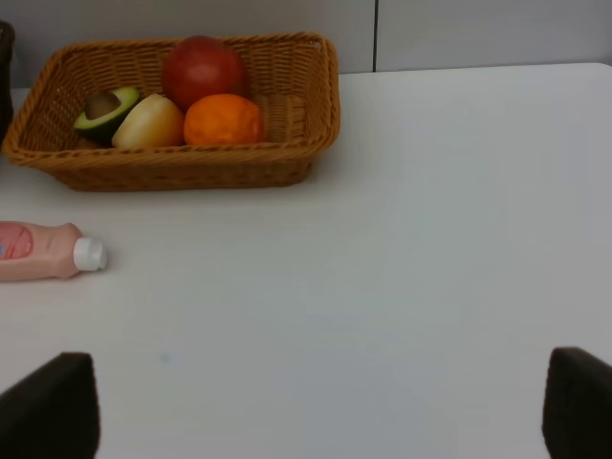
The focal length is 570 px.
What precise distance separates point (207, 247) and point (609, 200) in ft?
1.13

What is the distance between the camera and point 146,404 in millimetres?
392

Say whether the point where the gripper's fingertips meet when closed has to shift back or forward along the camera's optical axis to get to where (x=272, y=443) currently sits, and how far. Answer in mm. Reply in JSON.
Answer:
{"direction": "forward", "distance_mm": 247}

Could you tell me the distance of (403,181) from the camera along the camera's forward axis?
531 mm

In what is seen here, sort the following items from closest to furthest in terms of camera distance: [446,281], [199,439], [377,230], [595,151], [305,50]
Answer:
[199,439]
[446,281]
[377,230]
[595,151]
[305,50]

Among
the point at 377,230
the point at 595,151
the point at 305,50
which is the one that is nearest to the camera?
the point at 377,230

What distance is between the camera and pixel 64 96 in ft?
1.91

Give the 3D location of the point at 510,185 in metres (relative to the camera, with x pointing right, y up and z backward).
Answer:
(0.184, 0.044, -0.518)

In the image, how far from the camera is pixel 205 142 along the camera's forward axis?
50.2cm

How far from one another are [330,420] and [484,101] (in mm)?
390

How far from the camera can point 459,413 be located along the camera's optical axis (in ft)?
1.22

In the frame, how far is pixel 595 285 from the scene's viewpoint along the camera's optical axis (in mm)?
436

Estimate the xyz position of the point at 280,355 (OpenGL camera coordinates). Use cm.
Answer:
(-1.7, -8.6, -41.0)

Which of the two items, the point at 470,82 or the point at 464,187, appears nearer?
the point at 464,187

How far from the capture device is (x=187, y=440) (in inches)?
14.63

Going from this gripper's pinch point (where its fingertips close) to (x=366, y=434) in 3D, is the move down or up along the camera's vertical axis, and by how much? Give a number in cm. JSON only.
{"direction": "down", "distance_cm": 9.6}

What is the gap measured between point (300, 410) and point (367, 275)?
124 millimetres

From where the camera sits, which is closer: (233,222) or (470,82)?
(233,222)

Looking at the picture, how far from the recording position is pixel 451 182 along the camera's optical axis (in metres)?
0.53

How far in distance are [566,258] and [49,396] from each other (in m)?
0.44

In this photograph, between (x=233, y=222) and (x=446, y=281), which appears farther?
(x=233, y=222)

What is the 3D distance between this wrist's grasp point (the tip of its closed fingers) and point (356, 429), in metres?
0.27

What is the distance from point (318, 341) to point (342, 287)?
0.175 feet

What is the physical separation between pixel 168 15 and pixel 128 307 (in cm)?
33.1

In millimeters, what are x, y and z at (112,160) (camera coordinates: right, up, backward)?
(-154, 59, -466)

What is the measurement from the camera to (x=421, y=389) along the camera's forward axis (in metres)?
0.39

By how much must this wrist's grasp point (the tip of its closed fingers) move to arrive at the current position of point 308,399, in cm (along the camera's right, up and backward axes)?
(-0.2, -7.9, -26.6)
